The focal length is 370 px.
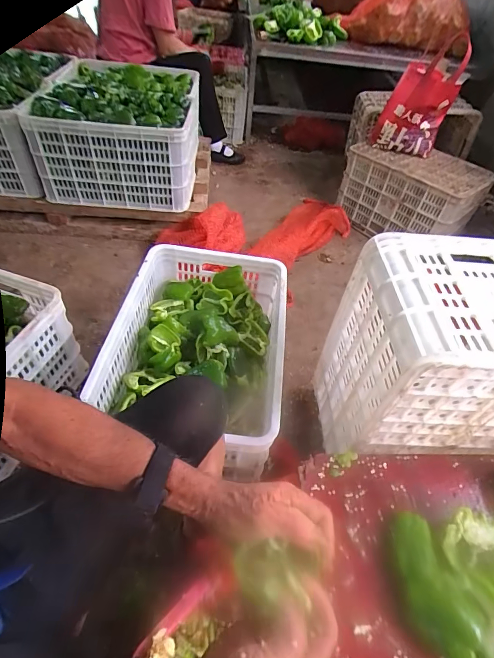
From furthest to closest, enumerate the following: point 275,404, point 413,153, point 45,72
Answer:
point 413,153 > point 45,72 > point 275,404

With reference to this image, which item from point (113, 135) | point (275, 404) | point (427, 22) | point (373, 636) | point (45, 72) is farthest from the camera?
point (427, 22)

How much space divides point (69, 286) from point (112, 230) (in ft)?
0.897

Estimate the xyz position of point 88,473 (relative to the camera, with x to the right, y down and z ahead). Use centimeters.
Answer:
(-15.9, 14.6, 36.9)

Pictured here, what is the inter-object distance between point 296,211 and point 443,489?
122.3 cm

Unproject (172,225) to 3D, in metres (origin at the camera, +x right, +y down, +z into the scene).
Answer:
(-0.262, -0.363, 1.289)

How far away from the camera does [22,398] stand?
0.352 meters

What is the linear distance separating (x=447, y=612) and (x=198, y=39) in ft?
6.497

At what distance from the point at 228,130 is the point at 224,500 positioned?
1.730 m

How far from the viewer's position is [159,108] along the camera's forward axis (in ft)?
3.563

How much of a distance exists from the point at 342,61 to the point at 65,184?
3.786 feet

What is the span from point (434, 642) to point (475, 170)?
1573mm

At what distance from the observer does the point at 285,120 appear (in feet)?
6.199

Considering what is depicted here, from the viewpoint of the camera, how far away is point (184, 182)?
1186mm

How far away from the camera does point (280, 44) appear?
1.392m

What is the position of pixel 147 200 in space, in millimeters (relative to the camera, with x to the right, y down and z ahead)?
(-327, -421, 1207)

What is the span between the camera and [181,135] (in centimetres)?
105.0

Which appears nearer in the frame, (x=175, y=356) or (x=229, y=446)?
(x=229, y=446)

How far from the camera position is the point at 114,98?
1.103 m

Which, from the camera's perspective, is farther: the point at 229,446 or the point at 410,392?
the point at 229,446

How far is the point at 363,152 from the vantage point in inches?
57.59

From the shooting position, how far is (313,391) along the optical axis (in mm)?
1019

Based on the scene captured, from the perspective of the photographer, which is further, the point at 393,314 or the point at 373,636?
the point at 393,314
